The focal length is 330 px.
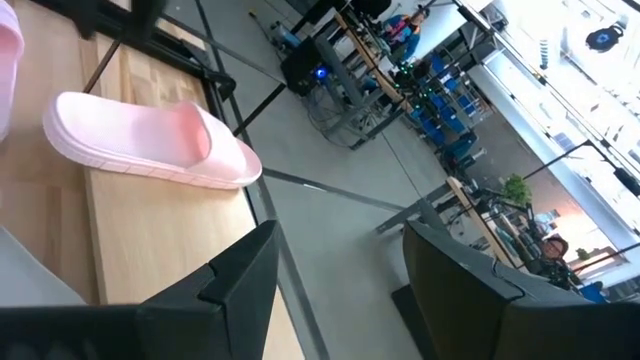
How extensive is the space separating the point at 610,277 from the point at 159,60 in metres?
5.066

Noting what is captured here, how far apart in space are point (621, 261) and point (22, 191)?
5178 millimetres

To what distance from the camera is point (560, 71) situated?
4.294m

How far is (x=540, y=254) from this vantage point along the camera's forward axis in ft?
8.507

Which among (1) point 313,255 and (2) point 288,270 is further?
(1) point 313,255

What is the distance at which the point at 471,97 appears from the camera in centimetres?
493.9

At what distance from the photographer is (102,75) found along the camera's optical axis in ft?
1.480

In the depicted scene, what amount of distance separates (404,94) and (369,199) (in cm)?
111.5

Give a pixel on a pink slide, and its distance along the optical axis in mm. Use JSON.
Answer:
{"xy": [150, 140], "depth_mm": 352}

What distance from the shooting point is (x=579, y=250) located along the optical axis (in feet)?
12.863

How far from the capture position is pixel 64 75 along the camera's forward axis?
404 millimetres

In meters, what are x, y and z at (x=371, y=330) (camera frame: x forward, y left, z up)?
(2.103, -0.346, -0.981)

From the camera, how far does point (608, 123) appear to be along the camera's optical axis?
13.273 ft

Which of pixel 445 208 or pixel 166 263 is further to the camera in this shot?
pixel 445 208

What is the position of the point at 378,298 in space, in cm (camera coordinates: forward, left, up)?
(238.2, -44.2, -87.4)

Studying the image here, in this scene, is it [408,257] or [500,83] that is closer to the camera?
[408,257]

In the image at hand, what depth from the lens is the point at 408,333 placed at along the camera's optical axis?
2.402 meters

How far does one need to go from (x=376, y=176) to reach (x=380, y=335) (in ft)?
6.901
